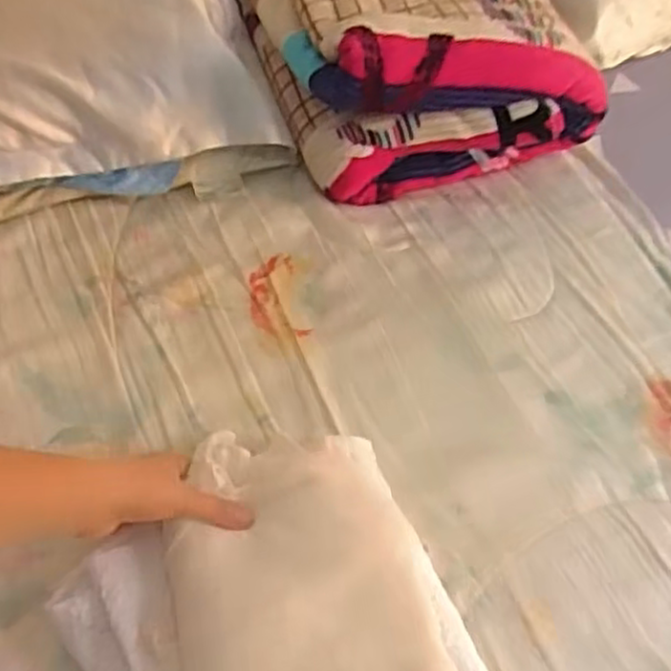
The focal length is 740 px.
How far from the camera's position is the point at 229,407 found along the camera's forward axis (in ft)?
2.173

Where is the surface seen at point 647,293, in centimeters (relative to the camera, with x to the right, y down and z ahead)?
(31.2, -4.2, 73.7)

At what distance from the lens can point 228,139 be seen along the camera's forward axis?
745 mm

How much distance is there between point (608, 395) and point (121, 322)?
454 millimetres

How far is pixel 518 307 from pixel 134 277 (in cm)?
37.3

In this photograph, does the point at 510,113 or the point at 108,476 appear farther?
the point at 510,113

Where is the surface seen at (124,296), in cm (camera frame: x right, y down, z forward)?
(-19.9, -3.7, 70.9)

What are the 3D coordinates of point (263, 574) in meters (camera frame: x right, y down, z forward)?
(-0.049, 0.163, 0.512)

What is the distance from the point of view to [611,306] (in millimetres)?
725

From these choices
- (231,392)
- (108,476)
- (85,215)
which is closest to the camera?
(108,476)

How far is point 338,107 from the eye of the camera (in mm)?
697

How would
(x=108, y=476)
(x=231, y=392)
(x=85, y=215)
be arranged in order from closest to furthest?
(x=108, y=476) < (x=231, y=392) < (x=85, y=215)

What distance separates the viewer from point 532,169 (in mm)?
838

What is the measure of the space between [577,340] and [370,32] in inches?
13.41

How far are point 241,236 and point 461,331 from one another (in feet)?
0.791

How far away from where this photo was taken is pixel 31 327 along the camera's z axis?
694mm

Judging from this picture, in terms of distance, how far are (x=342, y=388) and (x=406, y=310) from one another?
0.344 feet

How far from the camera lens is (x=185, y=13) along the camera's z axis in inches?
28.18

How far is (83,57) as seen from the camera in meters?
0.720

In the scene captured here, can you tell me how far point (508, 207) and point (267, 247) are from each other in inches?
10.19

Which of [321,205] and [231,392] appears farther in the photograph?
[321,205]

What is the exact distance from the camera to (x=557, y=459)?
2.082ft

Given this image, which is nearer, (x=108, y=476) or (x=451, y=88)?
(x=108, y=476)
